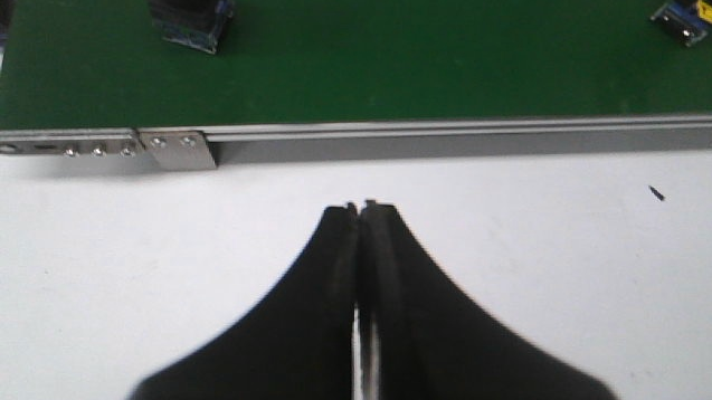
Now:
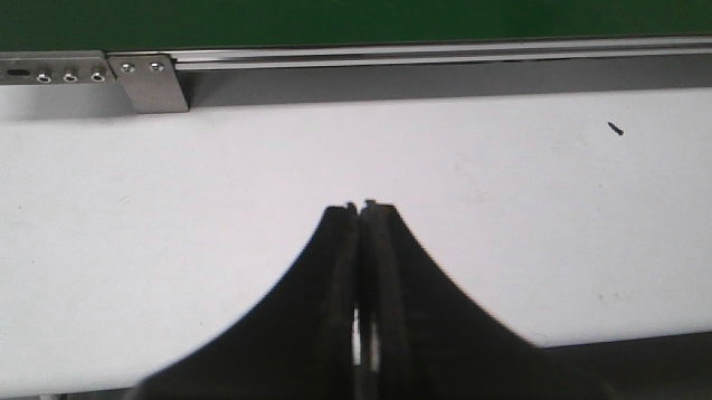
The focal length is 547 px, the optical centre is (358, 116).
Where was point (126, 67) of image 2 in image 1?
[157, 142]
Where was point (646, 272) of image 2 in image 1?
[681, 350]
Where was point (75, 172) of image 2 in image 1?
[103, 236]
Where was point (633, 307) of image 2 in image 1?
[665, 388]
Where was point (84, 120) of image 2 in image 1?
[111, 178]
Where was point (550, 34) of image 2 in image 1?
[598, 108]
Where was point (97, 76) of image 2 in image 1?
[127, 152]
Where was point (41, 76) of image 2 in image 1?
[69, 152]
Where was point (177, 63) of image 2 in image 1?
[209, 135]
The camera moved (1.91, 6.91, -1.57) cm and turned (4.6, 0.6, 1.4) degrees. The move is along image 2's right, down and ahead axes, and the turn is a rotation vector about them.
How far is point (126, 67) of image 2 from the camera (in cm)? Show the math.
In image 1: (157, 142)
Lens distortion: small
Without the rotation = (157, 142) rotated by (-4.6, -0.6, -1.4) degrees = (150, 192)
Disparity in y = 192 − 67 = 125 px
Pixels from centre = 192 − 116 = 76 px
Depth = (focal length × move down − pixels from centre × move ahead) / disparity = (547 × 6.91 − 76 × (-1.57)) / 125 = (3779.77 − (-119.32)) / 125 = 3899.09 / 125 = 31.2 cm
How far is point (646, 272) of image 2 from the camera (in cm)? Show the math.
In image 1: (681, 350)
Lens distortion: small
Without the rotation = (681, 350) rotated by (-4.6, -0.6, -1.4) degrees = (692, 394)
Disparity in y = 394 − 272 = 122 px
Pixels from centre = 394 − 116 = 278 px
Depth = (focal length × move down − pixels from centre × move ahead) / disparity = (547 × 6.91 − 278 × (-1.57)) / 122 = (3779.77 − (-436.46)) / 122 = 4216.23 / 122 = 34.6 cm
